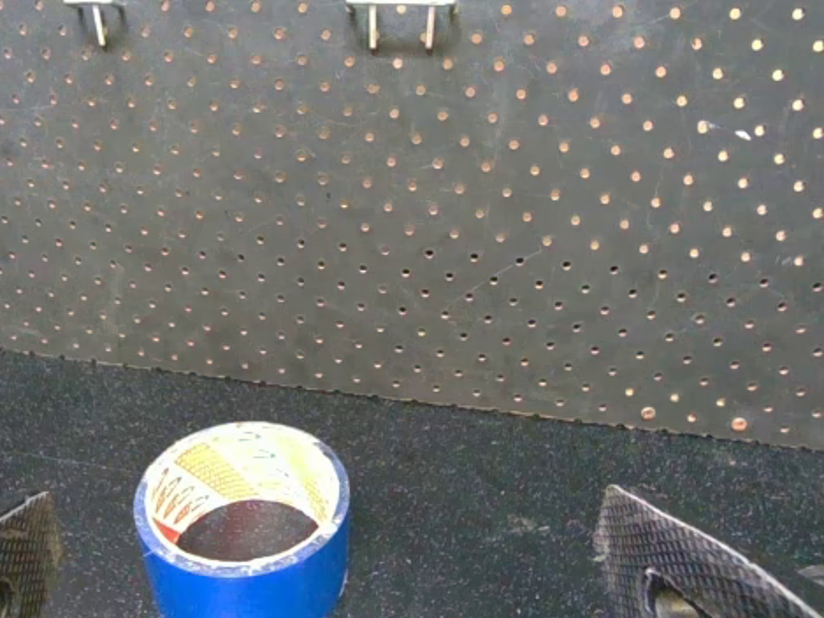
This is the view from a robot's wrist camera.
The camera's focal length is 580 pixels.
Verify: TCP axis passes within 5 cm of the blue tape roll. no
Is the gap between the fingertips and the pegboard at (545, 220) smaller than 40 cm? yes
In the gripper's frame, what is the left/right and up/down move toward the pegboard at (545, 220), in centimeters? 11.5 cm to the right / 2.7 cm down
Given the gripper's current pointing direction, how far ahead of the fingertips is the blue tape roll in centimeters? 7.3 cm
